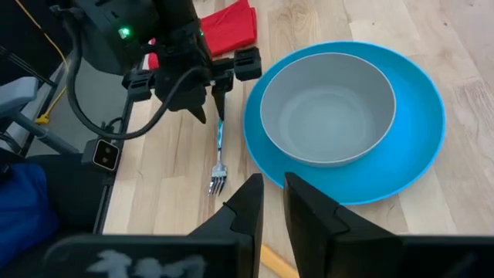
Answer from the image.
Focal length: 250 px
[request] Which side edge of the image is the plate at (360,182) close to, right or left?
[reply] right
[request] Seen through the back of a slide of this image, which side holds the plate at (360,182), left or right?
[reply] left
